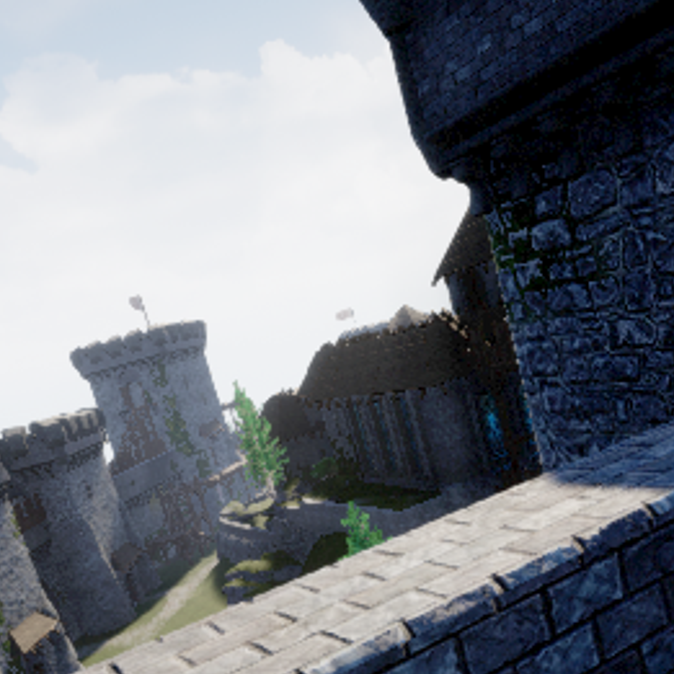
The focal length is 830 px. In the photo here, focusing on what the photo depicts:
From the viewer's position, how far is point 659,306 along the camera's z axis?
10.6 meters

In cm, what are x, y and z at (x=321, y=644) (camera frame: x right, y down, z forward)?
(-5, 97, 248)

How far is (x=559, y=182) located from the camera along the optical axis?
11742mm

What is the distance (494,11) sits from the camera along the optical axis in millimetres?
11530

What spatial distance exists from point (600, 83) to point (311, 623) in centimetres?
919

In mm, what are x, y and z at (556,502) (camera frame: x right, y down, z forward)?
(936, 707, 3378)

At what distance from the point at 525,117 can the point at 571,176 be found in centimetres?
100

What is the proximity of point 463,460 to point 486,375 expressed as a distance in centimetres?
507

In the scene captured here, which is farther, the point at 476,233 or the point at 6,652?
the point at 476,233

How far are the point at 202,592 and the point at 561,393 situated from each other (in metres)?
61.9

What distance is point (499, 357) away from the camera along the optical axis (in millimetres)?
43493

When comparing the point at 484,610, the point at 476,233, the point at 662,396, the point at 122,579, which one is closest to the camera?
the point at 484,610

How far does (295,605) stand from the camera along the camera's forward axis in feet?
9.71

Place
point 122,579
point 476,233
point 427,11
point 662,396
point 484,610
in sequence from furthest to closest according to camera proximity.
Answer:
point 122,579
point 476,233
point 427,11
point 662,396
point 484,610

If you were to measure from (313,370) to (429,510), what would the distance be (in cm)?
2499

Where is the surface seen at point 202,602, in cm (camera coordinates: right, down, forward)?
(-1095, 2195, 6584)

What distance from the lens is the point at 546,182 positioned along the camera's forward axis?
39.2 feet

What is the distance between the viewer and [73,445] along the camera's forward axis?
68681 millimetres

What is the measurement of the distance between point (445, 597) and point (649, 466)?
4.73 feet

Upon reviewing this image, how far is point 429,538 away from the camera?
133 inches

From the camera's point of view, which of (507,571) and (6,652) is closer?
(507,571)

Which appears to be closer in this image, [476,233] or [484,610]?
[484,610]

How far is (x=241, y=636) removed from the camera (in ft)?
9.11
